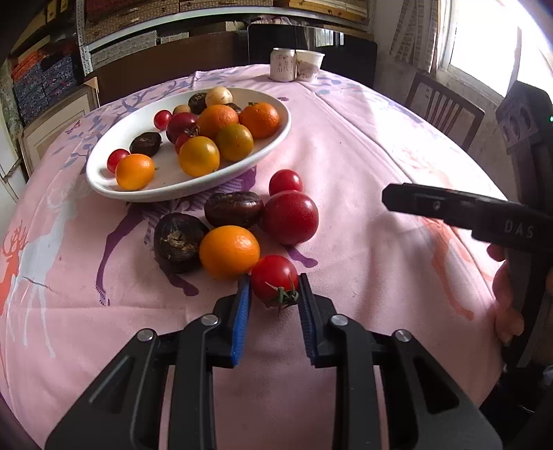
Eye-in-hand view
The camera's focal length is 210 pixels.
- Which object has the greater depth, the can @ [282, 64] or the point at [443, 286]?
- the can @ [282, 64]
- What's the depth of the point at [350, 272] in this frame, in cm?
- 14.3cm
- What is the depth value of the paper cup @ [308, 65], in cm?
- 40.9cm
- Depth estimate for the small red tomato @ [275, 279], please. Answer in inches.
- 4.2in
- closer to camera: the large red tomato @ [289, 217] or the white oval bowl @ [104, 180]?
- the large red tomato
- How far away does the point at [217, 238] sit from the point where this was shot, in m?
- 0.121m
